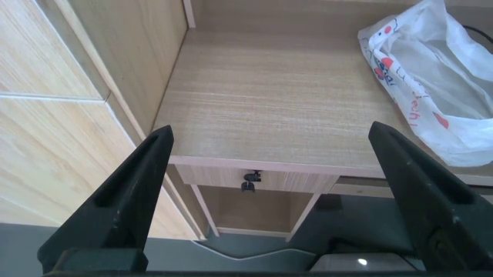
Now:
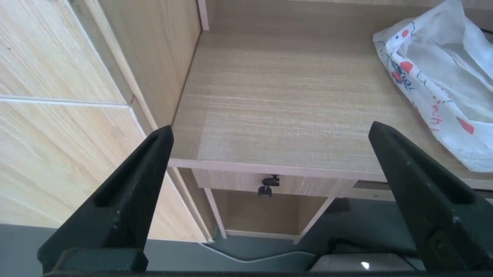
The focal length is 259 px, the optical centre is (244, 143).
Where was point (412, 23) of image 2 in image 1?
[395, 20]
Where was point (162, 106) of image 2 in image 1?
[142, 102]
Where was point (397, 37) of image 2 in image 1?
[379, 33]
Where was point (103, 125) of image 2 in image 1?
[82, 120]
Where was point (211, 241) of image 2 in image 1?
[203, 238]
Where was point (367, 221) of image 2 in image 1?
[360, 218]
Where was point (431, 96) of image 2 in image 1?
[411, 92]
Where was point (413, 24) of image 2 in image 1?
[395, 20]
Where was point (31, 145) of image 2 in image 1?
[13, 141]
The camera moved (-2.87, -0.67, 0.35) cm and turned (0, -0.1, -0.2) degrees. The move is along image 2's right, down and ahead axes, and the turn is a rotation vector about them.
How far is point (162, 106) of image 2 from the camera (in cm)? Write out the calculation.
In image 1: (142, 102)
Lens distortion: small
Corrected for the turn = (142, 102) rotated by (0, 0.1, 0.2) degrees = (143, 102)
Disparity in x = 143 - 162 = -19 px
Pixels from centre = 143 - 244 = -101 px
Depth = (focal length * move right - pixels from centre * move ahead) / disparity = (259 * (-2.87) - (-101) * 0.35) / (-19) = (-743.33 - (-35.35)) / (-19) = -707.98 / (-19) = 37.3 cm
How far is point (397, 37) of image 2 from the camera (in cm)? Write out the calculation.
In image 1: (379, 33)
Lens distortion: small
Corrected for the turn = (379, 33) rotated by (0, 0.1, 0.2) degrees = (380, 33)
Disparity in x = 380 - 397 = -17 px
Pixels from centre = 380 - 244 = 136 px
Depth = (focal length * move right - pixels from centre * move ahead) / disparity = (259 * (-2.87) - 136 * 0.35) / (-17) = (-743.33 - 47.6) / (-17) = -790.93 / (-17) = 46.5 cm
